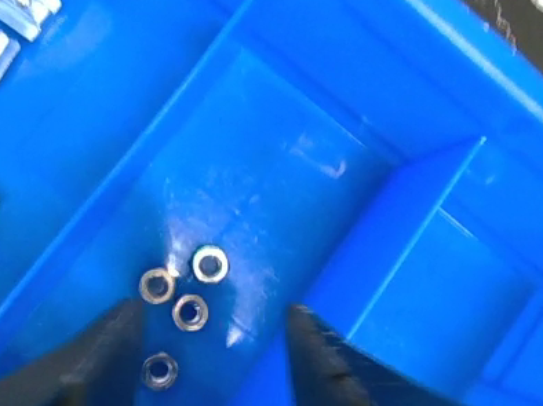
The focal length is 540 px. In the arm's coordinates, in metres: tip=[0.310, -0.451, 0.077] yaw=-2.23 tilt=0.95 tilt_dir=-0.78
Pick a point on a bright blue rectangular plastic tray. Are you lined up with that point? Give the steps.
Bright blue rectangular plastic tray: pixel (254, 84)
Spot straight below the gripper: (191, 310)
Gap right in the picture: about 0.023 m
Gap up in the picture: about 0.088 m
Picture right, in the arm's axes = (cos(yaw), sin(yaw)) = (cos(-2.23), sin(-2.23)) = (-0.612, -0.790)
Picture up, in the arm's axes = (-sin(yaw), cos(yaw)) = (0.790, -0.612)
Move = gap right * picture right + gap up * picture up = 0.023 * (-0.612, -0.790) + 0.088 * (0.790, -0.612) = (0.055, -0.072) m
Goal = tip + move = (0.310, -0.451) + (0.055, -0.072) = (0.365, -0.523) m
Distance to move = sqrt(0.055^2 + (-0.072)^2) = 0.091 m
Lined up (within 0.02 m)? 0.091 >= 0.02, so no
